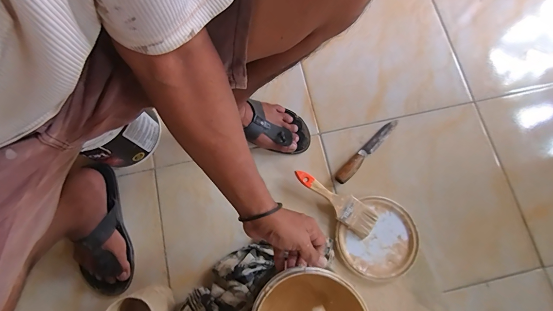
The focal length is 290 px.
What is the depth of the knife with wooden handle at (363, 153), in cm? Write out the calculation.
Endpoints: (397, 120), (337, 181)
Physical span ≈ 20.4 cm
Span in the image = √((397 - 337)² + (181 - 120)²) = 86 px
Depth = focal length × physical span / span in the image = 290 × 20.4 / 86 = 68.8 cm
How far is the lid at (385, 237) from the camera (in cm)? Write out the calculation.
Endpoints: (377, 196), (377, 281)
Physical span ≈ 18.9 cm
Span in the image = 281 - 196 = 85 px
Depth = focal length × physical span / span in the image = 290 × 18.9 / 85 = 64.5 cm
